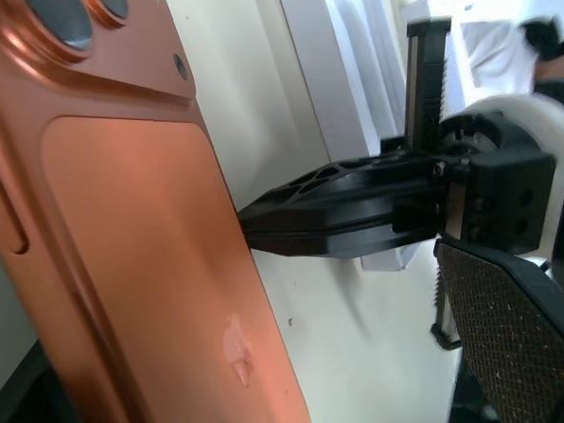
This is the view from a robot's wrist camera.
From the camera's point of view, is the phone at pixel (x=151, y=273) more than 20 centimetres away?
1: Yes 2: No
2
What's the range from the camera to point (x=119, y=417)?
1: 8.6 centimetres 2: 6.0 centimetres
2
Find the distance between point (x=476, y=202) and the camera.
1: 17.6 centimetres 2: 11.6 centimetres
2
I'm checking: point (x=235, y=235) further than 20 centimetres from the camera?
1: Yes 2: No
2
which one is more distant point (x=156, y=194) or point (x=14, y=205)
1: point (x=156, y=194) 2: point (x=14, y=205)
1
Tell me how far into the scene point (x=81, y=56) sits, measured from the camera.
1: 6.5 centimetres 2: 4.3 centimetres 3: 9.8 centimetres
1
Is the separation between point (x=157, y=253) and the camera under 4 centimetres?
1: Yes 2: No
2
